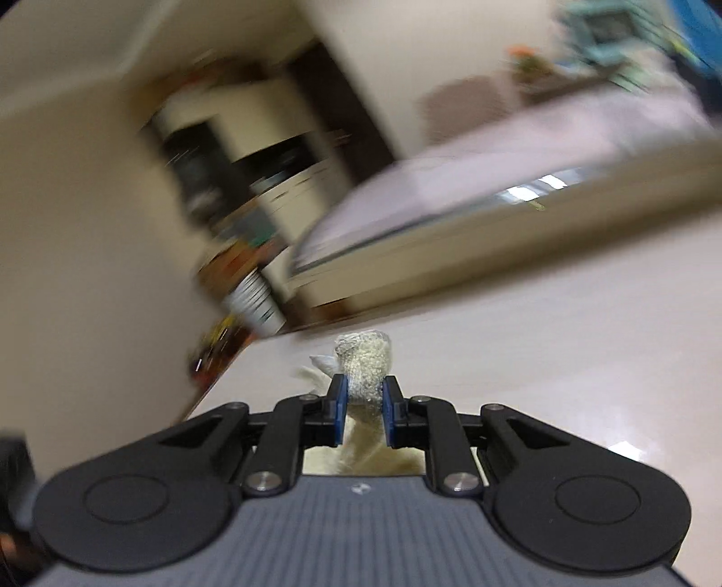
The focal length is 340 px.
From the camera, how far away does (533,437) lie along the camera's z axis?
7.7 cm

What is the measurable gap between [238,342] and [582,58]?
244.7cm

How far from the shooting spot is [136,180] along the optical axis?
6.194 ft

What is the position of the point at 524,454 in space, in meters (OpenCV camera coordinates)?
(0.035, 0.032, 0.063)

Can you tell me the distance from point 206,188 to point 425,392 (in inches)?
103.73

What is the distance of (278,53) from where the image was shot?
2686 mm

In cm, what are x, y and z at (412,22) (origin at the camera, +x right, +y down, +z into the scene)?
(24.3, -140.8, 120.2)

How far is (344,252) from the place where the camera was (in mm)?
421

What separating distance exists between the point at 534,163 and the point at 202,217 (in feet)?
8.16

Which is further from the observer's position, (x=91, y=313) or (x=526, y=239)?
(x=91, y=313)

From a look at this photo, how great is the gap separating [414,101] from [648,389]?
173.2cm

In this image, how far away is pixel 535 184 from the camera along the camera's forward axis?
0.30 m

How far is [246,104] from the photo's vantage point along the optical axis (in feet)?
8.22

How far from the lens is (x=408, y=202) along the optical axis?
444 millimetres

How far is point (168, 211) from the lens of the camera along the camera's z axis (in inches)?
82.04

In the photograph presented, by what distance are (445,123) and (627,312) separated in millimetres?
1488

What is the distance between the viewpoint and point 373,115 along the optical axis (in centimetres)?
285.7

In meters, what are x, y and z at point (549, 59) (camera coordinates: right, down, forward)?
(0.855, -1.144, 1.052)

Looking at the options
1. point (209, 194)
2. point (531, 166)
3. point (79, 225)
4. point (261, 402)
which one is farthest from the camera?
point (209, 194)

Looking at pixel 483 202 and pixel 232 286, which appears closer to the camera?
pixel 483 202

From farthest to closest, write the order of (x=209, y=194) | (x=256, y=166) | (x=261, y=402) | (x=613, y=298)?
(x=256, y=166) > (x=209, y=194) > (x=261, y=402) > (x=613, y=298)

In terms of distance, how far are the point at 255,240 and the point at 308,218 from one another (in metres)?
0.52
